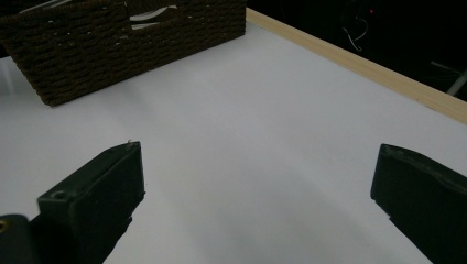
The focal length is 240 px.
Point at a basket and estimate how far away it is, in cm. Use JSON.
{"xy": [127, 44], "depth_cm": 36.4}
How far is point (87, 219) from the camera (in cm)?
6.0
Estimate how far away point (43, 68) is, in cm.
31.1
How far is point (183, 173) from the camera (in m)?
0.27
